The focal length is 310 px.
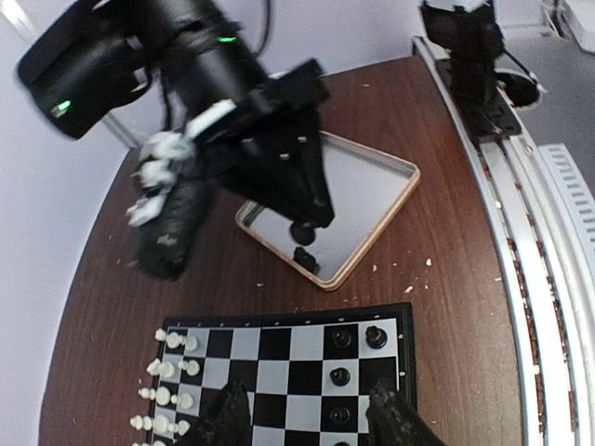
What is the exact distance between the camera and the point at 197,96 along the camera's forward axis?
160 mm

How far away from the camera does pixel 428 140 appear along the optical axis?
1.170ft

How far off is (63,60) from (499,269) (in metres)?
0.364

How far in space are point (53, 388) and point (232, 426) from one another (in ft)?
1.864

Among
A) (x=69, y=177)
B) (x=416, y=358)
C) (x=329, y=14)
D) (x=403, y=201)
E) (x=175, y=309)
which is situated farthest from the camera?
(x=69, y=177)

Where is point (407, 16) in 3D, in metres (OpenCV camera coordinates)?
(0.188, -0.401, 0.465)

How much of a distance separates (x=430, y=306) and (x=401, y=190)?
134 mm

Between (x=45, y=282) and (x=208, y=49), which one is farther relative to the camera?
(x=45, y=282)

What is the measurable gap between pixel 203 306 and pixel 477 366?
0.298m

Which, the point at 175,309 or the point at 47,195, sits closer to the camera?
the point at 175,309

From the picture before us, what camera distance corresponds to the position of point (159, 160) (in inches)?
5.24

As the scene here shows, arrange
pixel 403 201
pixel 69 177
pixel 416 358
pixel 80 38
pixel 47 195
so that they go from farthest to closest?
pixel 69 177 → pixel 47 195 → pixel 403 201 → pixel 416 358 → pixel 80 38

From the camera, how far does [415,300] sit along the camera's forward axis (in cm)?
26.8

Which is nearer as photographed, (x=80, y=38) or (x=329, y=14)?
(x=80, y=38)

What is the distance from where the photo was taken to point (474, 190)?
299mm

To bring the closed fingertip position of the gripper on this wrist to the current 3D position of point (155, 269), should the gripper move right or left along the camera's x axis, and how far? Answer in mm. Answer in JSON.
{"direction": "left", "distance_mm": 70}

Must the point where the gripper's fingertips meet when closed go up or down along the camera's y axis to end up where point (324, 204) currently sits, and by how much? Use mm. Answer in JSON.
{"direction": "up", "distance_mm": 72}

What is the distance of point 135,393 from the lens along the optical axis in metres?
0.321

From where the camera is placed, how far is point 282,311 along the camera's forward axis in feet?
1.024

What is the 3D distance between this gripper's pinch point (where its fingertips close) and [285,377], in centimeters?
18.2

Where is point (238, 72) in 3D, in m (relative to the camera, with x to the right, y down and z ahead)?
(-0.038, -0.089, 0.156)

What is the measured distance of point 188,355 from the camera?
304 millimetres

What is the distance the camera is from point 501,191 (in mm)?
285

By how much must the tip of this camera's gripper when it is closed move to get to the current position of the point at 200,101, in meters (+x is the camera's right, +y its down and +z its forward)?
(-0.061, -0.127, 0.068)

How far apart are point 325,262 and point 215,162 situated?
17.9 centimetres

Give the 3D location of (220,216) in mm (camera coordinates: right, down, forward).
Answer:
(-117, -21, 420)

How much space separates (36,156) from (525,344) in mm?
836
